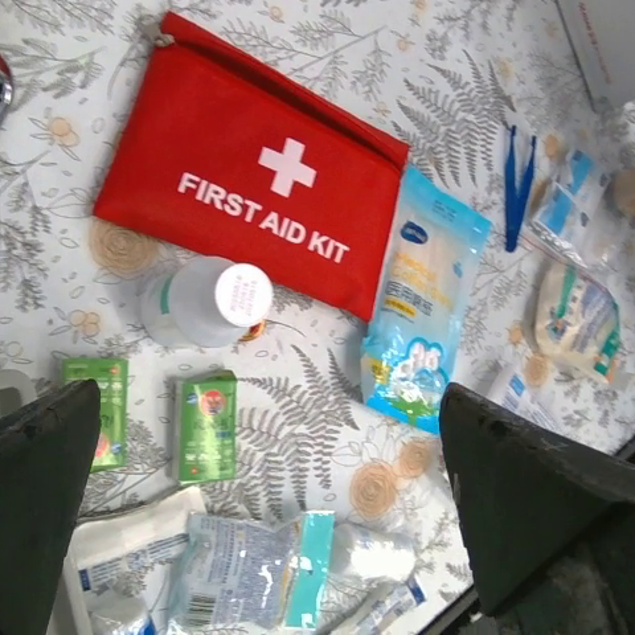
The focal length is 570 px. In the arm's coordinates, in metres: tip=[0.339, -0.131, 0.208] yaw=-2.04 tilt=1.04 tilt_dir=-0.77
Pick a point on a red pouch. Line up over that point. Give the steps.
Red pouch: pixel (252, 177)
Going straight down, the gripper lands at: (123, 387)
Offset right in the picture ≈ 0.071 m
Offset up in the picture ≈ 0.123 m
Picture right, in the arm's axes = (cos(yaw), sin(yaw)) = (cos(-2.04), sin(-2.04)) = (-0.452, -0.892)
Picture up, in the arm's axes = (-sin(yaw), cos(yaw)) = (0.892, -0.452)
Move = offset right × picture right + offset up × picture up = 0.071 × (-0.452, -0.892) + 0.123 × (0.892, -0.452) = (0.078, -0.119) m
Goal = tip + move = (0.339, -0.131) + (0.078, -0.119) = (0.417, -0.250) m
Distance to move = √(0.078² + (-0.119)²) = 0.142 m
Lined up before moving (within 0.02 m)? 0.142 ≥ 0.02, so no
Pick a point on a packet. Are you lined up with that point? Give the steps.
Packet: pixel (412, 343)
Going straight down, the gripper lands at: (123, 387)
Offset right in the picture ≈ 0.199 m
Offset up in the picture ≈ 0.029 m
Picture right, in the arm's axes = (cos(yaw), sin(yaw)) = (cos(-2.04), sin(-2.04)) = (-0.452, -0.892)
Picture up, in the arm's axes = (-sin(yaw), cos(yaw)) = (0.892, -0.452)
Move = offset right × picture right + offset up × picture up = 0.199 × (-0.452, -0.892) + 0.029 × (0.892, -0.452) = (-0.064, -0.191) m
Goal = tip + move = (0.339, -0.131) + (-0.064, -0.191) = (0.275, -0.322) m
Distance to move = √((-0.064)² + (-0.191)²) = 0.201 m
Lined up (within 0.02 m)? 0.201 ≥ 0.02, so no
